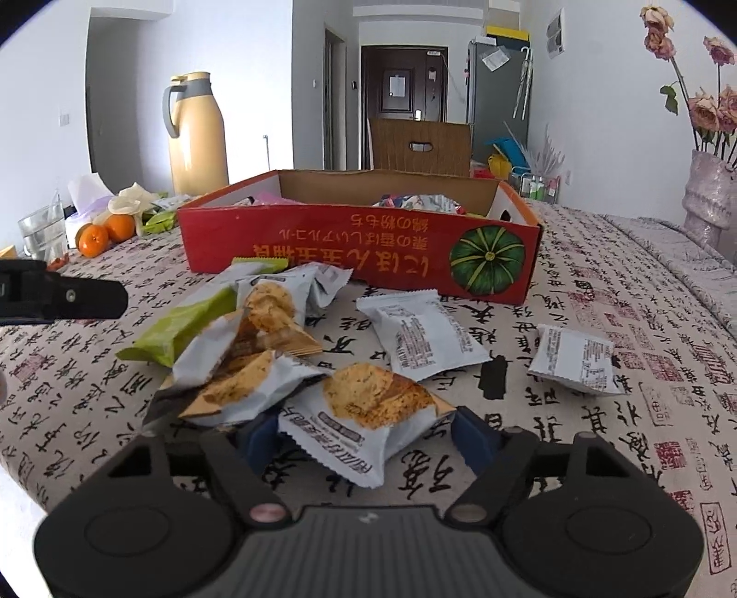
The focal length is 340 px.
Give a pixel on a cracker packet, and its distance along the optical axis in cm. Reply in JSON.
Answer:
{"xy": [369, 415], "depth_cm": 13.1}

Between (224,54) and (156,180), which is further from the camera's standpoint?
(156,180)

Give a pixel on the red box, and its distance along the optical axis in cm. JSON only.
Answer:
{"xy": [360, 249], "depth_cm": 26.9}

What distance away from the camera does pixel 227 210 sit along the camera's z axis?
27.1 cm

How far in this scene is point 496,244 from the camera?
24.2cm

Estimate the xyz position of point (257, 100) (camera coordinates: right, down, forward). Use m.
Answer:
(-0.960, -1.986, 2.321)

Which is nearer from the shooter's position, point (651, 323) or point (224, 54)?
point (651, 323)

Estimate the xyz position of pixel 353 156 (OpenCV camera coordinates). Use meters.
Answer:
(-0.216, -2.356, 4.158)

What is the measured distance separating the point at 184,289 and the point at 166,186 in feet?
11.753

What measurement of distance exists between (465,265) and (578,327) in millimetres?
108

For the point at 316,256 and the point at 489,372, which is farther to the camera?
the point at 316,256

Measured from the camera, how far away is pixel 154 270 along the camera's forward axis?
0.336 meters

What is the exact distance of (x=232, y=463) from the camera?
0.234ft

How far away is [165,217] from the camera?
47.3 cm

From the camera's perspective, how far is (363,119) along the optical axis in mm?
4163

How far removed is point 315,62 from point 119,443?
3603mm

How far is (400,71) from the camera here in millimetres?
3691

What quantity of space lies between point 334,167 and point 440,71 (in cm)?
211.9

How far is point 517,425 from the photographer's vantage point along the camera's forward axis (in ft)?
0.541
